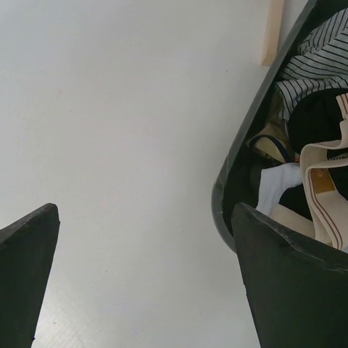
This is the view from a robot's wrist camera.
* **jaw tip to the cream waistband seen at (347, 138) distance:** 7.1 inches.
